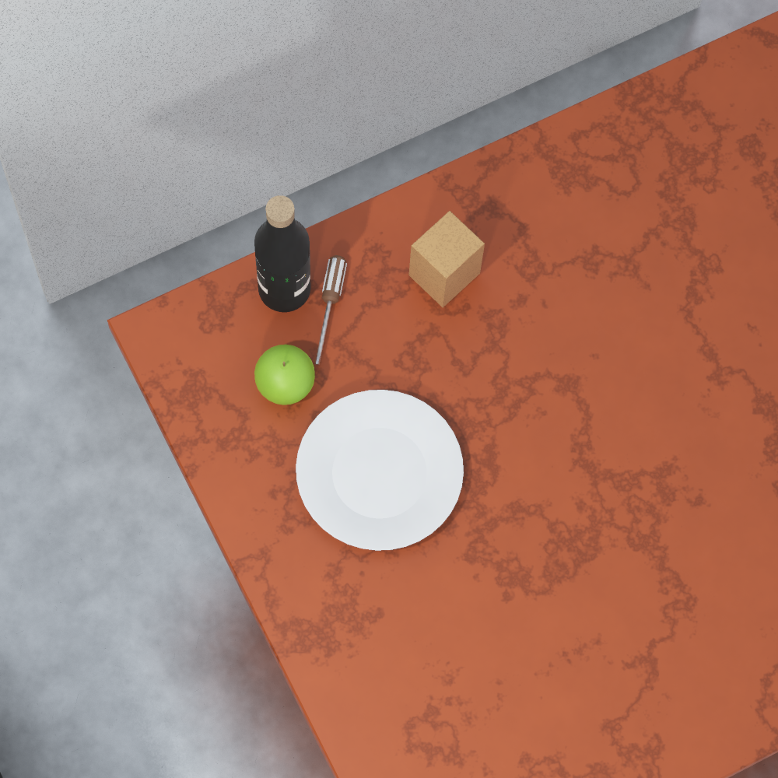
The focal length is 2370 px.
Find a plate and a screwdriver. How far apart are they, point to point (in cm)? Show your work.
Plate: pixel (380, 470), depth ≈ 263.2 cm
Screwdriver: pixel (331, 293), depth ≈ 268.1 cm
Difference in the image plane ≈ 20.6 cm
Depth difference = 268.1 - 263.2 = 4.9 cm
Straight-line distance = sqrt(difference in the image plane^2 + depth difference^2) = sqrt(20.6^2 + 4.9^2) = 21.2 cm
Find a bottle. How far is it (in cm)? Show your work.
Pixel: (282, 257)
Opposite edges: (255, 254), (309, 252)
Span in pixels = sqrt((309 - 255)^2 + (254 - 252)^2) = 54 px
Actual span ≈ 5.8 cm
Depth = focal length * actual span / span in pixels = 2370 * 5.8 / 54 = 254.6 cm
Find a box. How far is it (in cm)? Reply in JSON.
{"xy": [446, 258], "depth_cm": 261.9}
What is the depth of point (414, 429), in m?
2.644
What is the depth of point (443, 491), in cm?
261.7
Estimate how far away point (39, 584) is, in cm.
336.4
